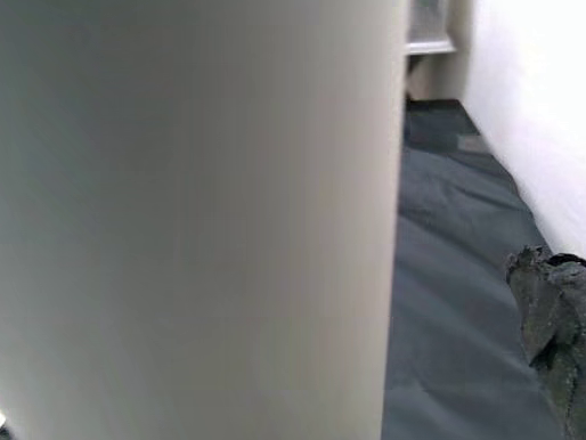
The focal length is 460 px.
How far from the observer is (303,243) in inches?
1.63

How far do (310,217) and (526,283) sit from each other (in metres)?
0.064

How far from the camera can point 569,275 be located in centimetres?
8.0

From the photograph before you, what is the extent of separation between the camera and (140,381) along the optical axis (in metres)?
0.043

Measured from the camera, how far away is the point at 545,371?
7.7 cm

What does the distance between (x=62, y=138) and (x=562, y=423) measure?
0.273ft

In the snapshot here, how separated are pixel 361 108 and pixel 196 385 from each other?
1.22 inches

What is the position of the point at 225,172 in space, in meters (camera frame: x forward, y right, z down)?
(0.036, -0.005, -0.004)

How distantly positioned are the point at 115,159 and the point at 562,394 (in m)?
0.076

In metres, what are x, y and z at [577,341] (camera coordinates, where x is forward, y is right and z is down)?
(0.070, 0.045, 0.019)

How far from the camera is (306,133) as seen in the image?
3.7 cm

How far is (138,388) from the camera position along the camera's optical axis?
44mm

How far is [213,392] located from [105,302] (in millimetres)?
15

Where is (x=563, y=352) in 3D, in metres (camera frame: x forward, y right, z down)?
(0.073, 0.044, 0.022)

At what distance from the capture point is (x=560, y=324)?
0.244ft

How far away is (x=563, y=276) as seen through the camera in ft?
0.262

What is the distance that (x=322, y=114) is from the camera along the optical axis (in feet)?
0.126
